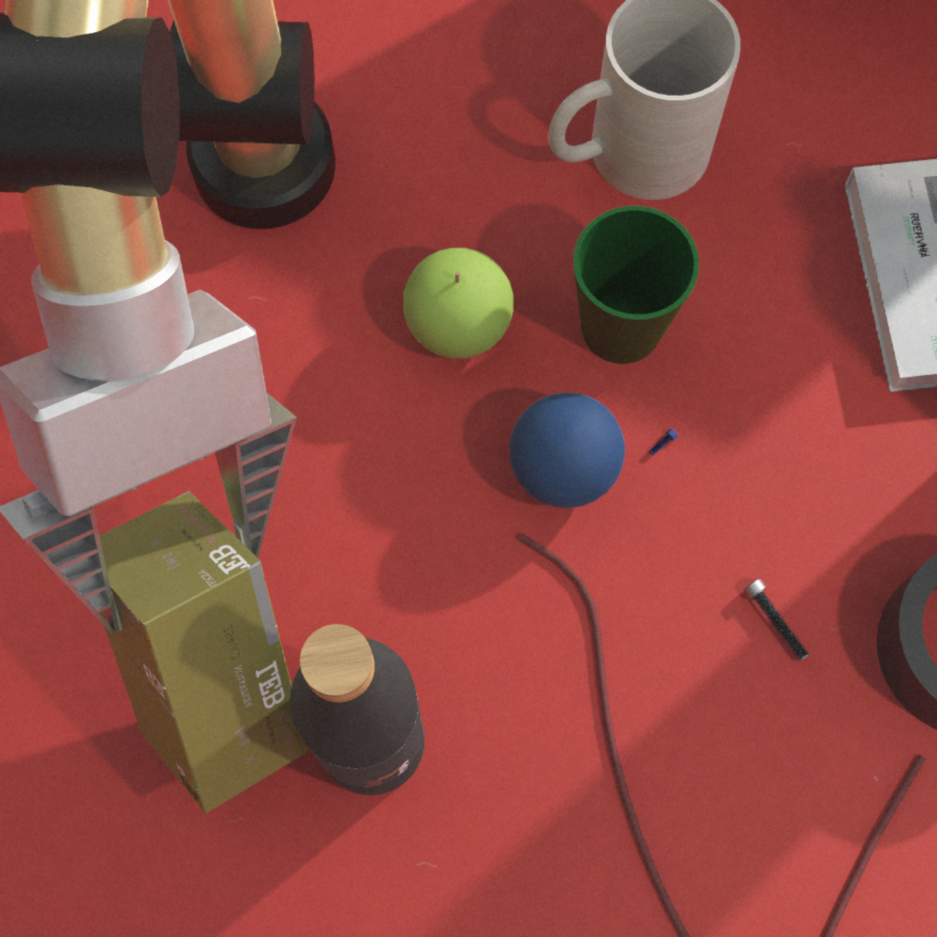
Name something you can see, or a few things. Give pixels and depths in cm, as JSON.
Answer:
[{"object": "box", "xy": [200, 649], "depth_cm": 71.6}, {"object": "ball", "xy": [567, 450], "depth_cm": 83.0}]

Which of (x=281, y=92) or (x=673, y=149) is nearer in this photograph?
(x=281, y=92)

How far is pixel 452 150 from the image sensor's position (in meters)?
0.96

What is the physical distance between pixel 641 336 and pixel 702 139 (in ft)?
0.44

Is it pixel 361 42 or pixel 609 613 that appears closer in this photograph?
pixel 609 613

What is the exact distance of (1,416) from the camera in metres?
0.91

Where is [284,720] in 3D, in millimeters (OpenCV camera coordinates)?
(-95, 130, 774)

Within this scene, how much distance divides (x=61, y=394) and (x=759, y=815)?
1.468 feet

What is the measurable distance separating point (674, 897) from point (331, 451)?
0.32 meters

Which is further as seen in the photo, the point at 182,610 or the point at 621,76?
the point at 621,76

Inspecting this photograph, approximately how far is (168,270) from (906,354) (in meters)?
0.47

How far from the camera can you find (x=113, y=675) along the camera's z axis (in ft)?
2.81

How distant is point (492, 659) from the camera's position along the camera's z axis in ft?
2.82

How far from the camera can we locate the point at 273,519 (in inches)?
34.87

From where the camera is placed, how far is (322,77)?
38.67 inches

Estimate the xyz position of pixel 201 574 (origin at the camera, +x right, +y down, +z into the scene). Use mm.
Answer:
(-126, 50, 711)

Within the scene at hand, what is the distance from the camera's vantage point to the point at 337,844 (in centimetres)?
82.6

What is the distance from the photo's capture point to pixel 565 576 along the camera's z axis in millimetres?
874
